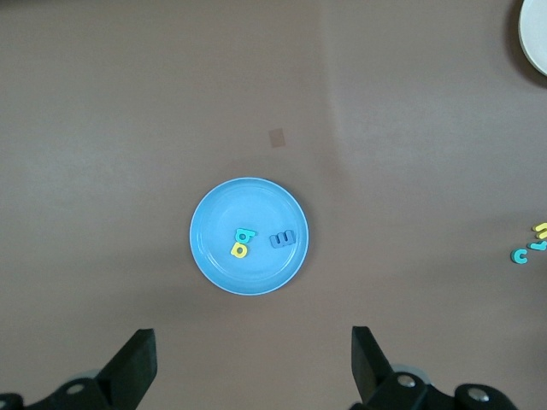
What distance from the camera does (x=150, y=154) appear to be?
56.9cm

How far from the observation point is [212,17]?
21.55 inches

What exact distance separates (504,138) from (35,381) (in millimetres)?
934

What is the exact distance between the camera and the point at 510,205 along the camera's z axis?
552 mm

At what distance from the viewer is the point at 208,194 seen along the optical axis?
543 mm

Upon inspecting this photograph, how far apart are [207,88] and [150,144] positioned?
0.136 metres

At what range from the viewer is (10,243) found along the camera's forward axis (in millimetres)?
590

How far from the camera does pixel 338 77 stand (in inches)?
21.55

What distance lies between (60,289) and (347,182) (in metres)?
0.546

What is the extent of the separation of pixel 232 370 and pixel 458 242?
455mm

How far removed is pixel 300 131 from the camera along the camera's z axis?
1.825ft

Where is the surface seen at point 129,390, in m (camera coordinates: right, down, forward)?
(-0.055, 0.068, 0.123)

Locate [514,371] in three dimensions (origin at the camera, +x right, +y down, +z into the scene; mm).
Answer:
(416, 285, 573)

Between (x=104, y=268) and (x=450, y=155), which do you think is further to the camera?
(x=104, y=268)

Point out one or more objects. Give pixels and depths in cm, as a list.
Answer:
- blue plate (209, 256): 56.7 cm

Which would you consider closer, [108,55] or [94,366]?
[108,55]

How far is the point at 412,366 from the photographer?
0.579 meters
